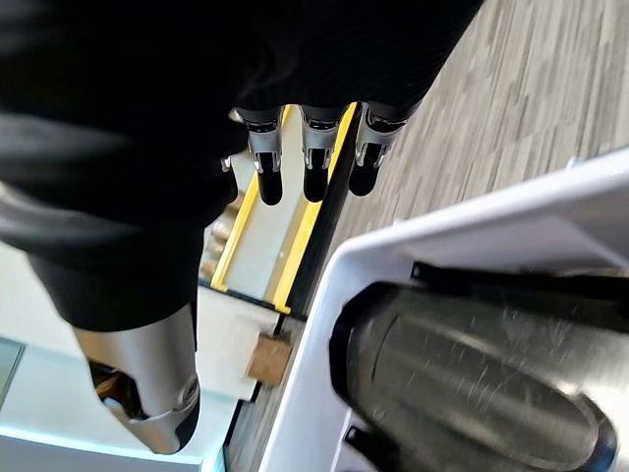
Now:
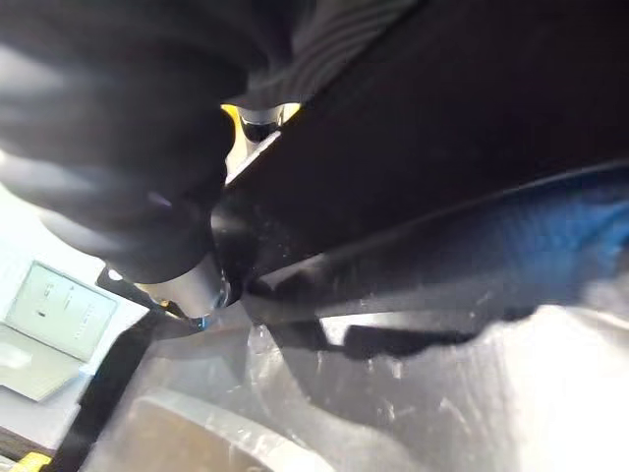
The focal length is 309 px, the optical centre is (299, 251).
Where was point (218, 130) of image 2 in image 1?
on the gripper
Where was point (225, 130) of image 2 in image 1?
on the gripper
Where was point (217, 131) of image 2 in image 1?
on the gripper
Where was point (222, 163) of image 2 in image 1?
on the gripper
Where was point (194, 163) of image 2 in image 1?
on the gripper
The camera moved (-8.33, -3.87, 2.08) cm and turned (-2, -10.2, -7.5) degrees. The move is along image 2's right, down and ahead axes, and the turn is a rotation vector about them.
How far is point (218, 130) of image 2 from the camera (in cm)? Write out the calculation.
Same point in image 1: it moves with the camera, so can't triangulate
Estimated depth ≈ 6.5 cm
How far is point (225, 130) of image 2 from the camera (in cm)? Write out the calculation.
Same point in image 1: it moves with the camera, so can't triangulate
Estimated depth ≈ 6.7 cm
